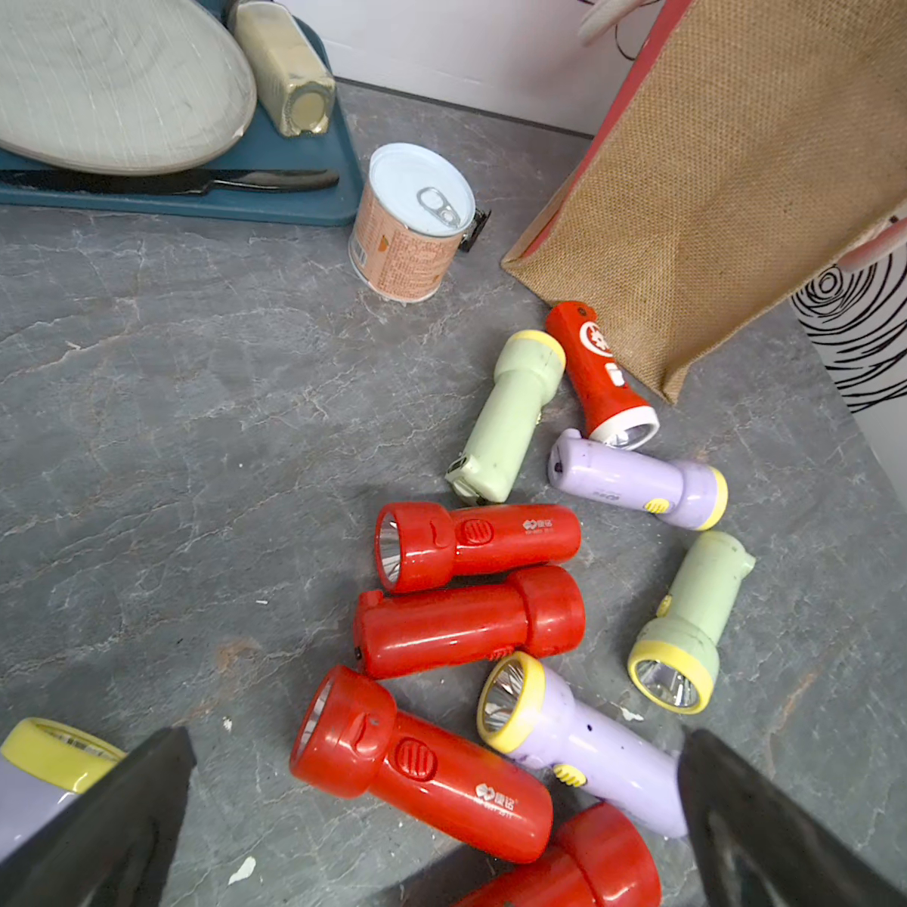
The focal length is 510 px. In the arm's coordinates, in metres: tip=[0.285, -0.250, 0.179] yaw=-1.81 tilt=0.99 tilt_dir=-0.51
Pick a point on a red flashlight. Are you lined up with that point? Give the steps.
Red flashlight: pixel (366, 747)
Spot straight below the gripper: (309, 741)
Gap right in the image ≈ 0.023 m
Gap up in the image ≈ -0.002 m
Image right, in the arm's axes = (cos(yaw), sin(yaw)) = (cos(-1.81), sin(-1.81)) = (-0.237, -0.972)
Image up, in the arm's axes = (-sin(yaw), cos(yaw)) = (0.972, -0.237)
Move = gap right × image right + gap up × image up = 0.023 × (-0.237, -0.972) + (-0.002) × (0.972, -0.237) = (-0.007, -0.022) m
Target = tip + move = (0.285, -0.250) + (-0.007, -0.022) = (0.278, -0.272) m
Distance to move = √((-0.007)² + (-0.022)²) = 0.023 m
Lined up (within 0.02 m)? 0.023 ≥ 0.02, so no
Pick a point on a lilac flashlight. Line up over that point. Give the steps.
Lilac flashlight: pixel (678, 489)
Spot straight below the gripper: (309, 741)
Gap right in the image ≈ 0.233 m
Gap up in the image ≈ 0.142 m
Image right, in the arm's axes = (cos(yaw), sin(yaw)) = (cos(-1.81), sin(-1.81)) = (-0.237, -0.972)
Image up, in the arm's axes = (-sin(yaw), cos(yaw)) = (0.972, -0.237)
Move = gap right × image right + gap up × image up = 0.233 × (-0.237, -0.972) + 0.142 × (0.972, -0.237) = (0.083, -0.260) m
Target = tip + move = (0.285, -0.250) + (0.083, -0.260) = (0.368, -0.510) m
Distance to move = √(0.083² + (-0.260)²) = 0.273 m
Lined up to begin with (within 0.02 m)? 0.273 ≥ 0.02, so no
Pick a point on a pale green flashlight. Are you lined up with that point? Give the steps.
Pale green flashlight: pixel (481, 474)
Spot straight below the gripper: (309, 741)
Gap right in the image ≈ 0.087 m
Gap up in the image ≈ 0.130 m
Image right, in the arm's axes = (cos(yaw), sin(yaw)) = (cos(-1.81), sin(-1.81)) = (-0.237, -0.972)
Image up, in the arm's axes = (-sin(yaw), cos(yaw)) = (0.972, -0.237)
Move = gap right × image right + gap up × image up = 0.087 × (-0.237, -0.972) + 0.130 × (0.972, -0.237) = (0.106, -0.115) m
Target = tip + move = (0.285, -0.250) + (0.106, -0.115) = (0.391, -0.365) m
Distance to move = √(0.106² + (-0.115)²) = 0.156 m
Lined up (within 0.02 m)? 0.156 ≥ 0.02, so no
